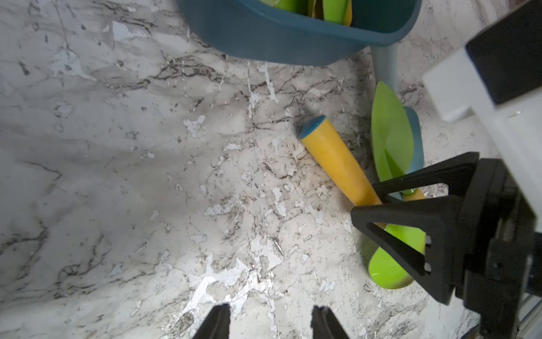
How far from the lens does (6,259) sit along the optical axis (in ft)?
0.361

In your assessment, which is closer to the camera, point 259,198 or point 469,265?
point 469,265

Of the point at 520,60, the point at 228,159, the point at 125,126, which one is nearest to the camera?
the point at 520,60

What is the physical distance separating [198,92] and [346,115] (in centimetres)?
13.5

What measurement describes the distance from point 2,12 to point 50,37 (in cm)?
1.8

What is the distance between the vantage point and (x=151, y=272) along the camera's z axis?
139 millimetres

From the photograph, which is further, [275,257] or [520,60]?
[275,257]

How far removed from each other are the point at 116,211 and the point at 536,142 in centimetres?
20.0

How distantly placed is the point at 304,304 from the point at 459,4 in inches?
16.09

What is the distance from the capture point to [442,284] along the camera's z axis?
12.7 centimetres

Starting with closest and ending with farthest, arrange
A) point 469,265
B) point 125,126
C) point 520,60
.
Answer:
1. point 520,60
2. point 469,265
3. point 125,126

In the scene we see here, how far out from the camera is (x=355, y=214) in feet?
0.554

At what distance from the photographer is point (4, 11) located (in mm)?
116

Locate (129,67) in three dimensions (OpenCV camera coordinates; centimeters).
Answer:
(-8.2, -5.5, 13.9)

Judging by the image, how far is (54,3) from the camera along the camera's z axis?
12.5 cm

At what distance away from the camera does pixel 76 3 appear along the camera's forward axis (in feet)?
0.424

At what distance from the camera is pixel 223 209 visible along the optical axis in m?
0.163

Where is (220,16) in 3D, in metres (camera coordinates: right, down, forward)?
(-0.025, -0.070, 0.121)

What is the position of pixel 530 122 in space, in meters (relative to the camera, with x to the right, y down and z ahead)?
(0.101, -0.017, 0.093)

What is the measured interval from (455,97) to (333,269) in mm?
157

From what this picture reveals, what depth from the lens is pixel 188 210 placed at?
15.1 cm

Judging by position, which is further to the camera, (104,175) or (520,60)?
(104,175)

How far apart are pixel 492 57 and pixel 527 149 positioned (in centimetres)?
3.8
